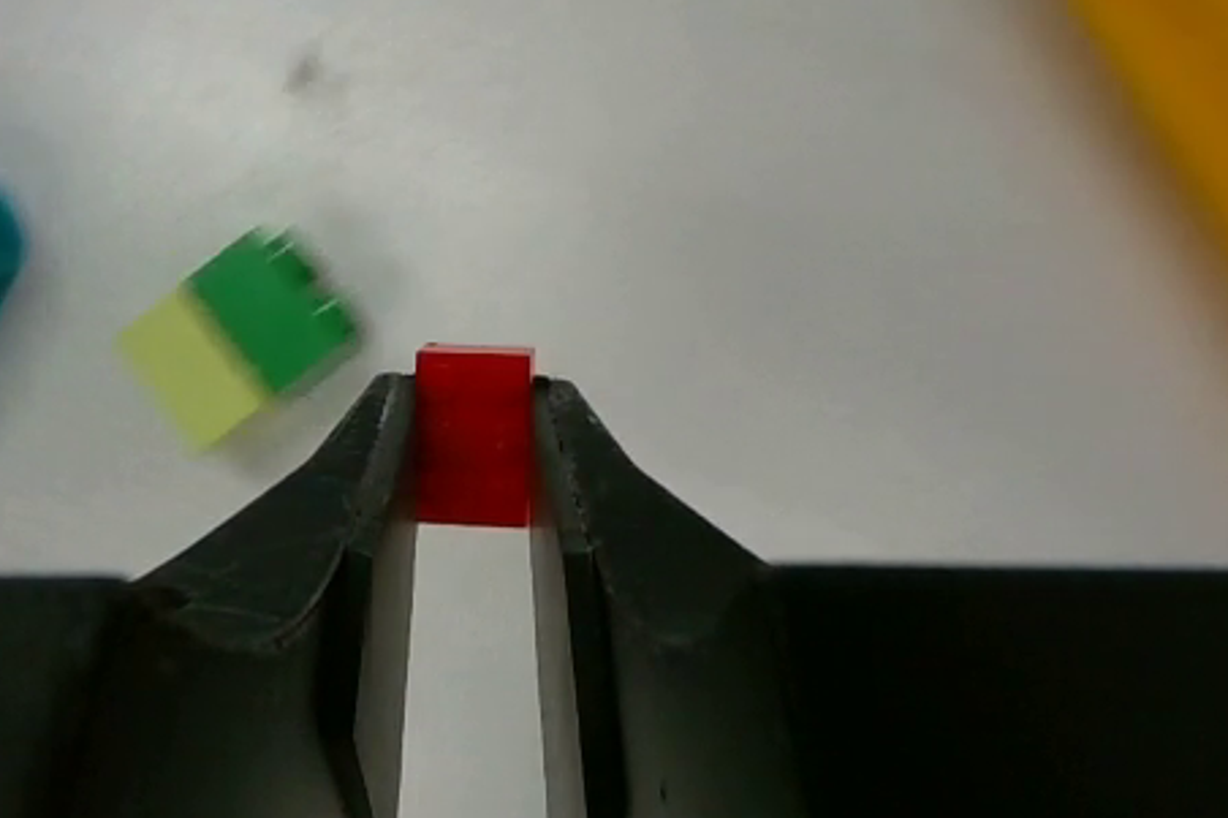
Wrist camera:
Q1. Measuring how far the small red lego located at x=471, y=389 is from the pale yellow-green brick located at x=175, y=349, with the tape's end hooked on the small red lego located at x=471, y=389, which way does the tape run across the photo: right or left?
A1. Left.

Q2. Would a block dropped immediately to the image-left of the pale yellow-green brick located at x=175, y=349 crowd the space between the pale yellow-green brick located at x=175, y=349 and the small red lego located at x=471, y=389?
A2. No.

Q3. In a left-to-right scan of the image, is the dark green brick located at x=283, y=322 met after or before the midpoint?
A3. Before.

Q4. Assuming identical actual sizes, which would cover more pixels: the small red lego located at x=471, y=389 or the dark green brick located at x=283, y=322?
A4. The small red lego.

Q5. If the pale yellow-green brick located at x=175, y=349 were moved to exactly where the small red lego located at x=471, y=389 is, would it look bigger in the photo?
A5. Yes.

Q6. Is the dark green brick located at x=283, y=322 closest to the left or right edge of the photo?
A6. Left.

